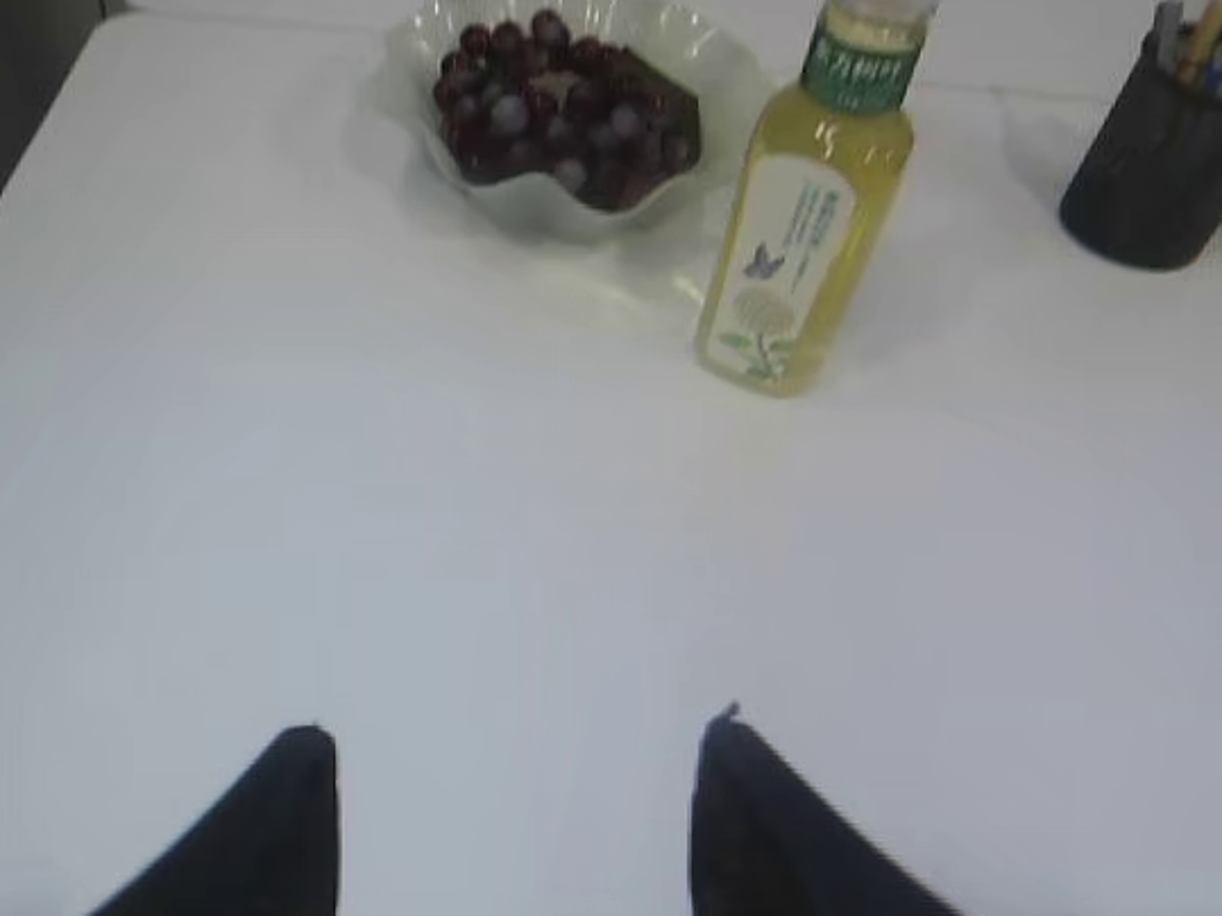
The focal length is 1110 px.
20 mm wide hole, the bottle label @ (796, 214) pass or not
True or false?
False
